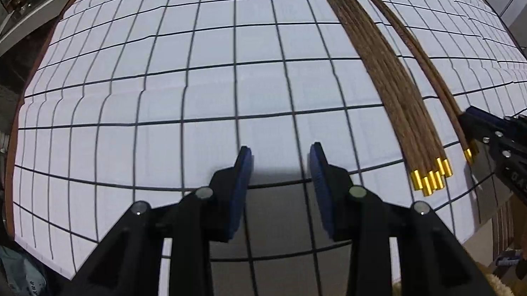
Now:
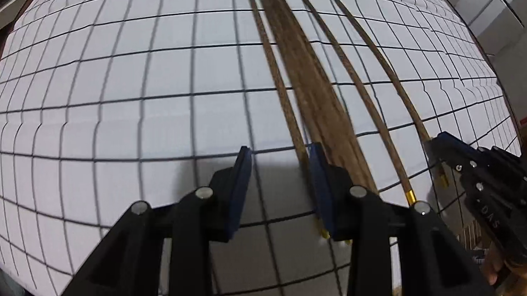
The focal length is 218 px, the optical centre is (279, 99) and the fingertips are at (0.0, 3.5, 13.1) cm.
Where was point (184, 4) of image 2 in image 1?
out of view
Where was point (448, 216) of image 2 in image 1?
[484, 190]
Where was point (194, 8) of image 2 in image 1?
out of view
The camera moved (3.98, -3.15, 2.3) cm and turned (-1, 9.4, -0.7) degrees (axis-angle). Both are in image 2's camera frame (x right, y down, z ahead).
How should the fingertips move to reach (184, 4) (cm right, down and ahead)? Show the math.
Match in image 1: out of view, so can't triangulate
Depth by eye: about 19.5 cm
Right of the camera: about -9.8 cm
Down from the camera: about -9.8 cm
Offset = (right, down, depth) - fingertips = (-9.8, -9.8, 19.5) - (0.0, 3.5, 13.1) = (-9.8, -13.3, 6.4) cm
Between the fingers? no
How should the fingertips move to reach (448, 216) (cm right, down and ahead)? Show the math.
Match in image 1: (484, 190)
Lens distortion: too large to triangulate
Depth by eye: about 14.5 cm
Right of the camera: about 17.0 cm
Down from the camera: about 11.8 cm
Offset = (right, down, depth) - fingertips = (17.0, 11.8, 14.5) - (0.0, 3.5, 13.1) = (17.0, 8.3, 1.4) cm
Between the fingers? no
